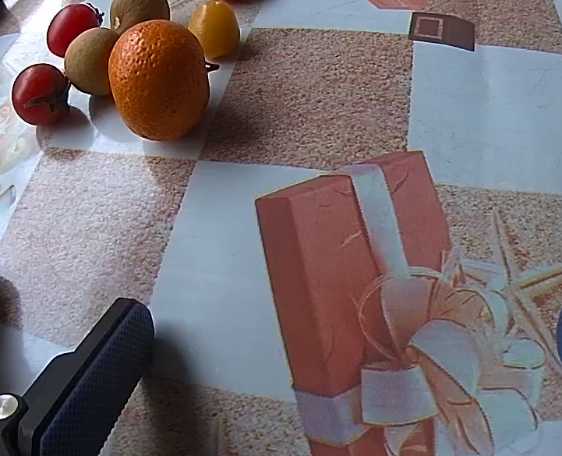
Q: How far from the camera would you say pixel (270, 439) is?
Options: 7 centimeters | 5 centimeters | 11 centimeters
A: 11 centimeters
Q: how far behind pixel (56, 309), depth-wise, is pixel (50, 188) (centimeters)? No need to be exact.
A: 2 centimeters
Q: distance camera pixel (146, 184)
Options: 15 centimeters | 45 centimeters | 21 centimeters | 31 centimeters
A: 15 centimeters
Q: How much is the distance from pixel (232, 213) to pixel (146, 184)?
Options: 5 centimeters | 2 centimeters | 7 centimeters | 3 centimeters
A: 3 centimeters
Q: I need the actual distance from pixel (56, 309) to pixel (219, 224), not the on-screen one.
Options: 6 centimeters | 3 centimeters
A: 6 centimeters
